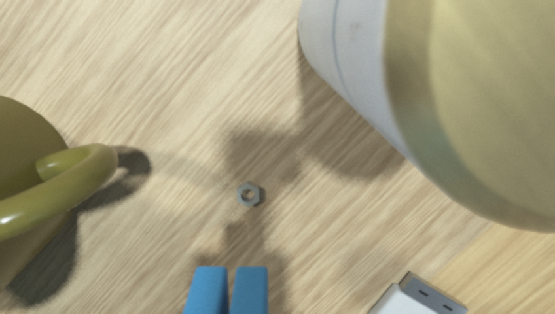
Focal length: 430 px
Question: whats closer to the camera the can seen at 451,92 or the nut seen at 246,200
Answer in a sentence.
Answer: The closer one is the can.

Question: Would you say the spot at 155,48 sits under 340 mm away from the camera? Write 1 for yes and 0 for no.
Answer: 1

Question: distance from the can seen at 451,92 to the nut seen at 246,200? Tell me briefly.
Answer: About 151 mm.

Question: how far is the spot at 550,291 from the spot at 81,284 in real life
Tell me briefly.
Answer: Estimated: 231 mm.

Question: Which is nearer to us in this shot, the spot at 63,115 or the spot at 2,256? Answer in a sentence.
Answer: That's the spot at 2,256.

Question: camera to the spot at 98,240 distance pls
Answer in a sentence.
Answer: The depth is 200 mm.

